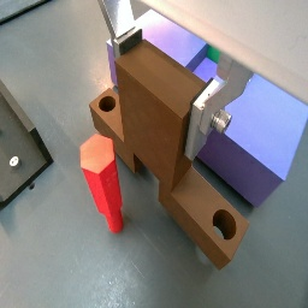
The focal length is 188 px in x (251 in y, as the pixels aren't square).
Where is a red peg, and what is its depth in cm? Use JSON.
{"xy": [105, 182], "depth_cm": 11.8}
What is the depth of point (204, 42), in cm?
24.8
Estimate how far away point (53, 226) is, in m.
0.194
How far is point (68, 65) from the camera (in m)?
0.302
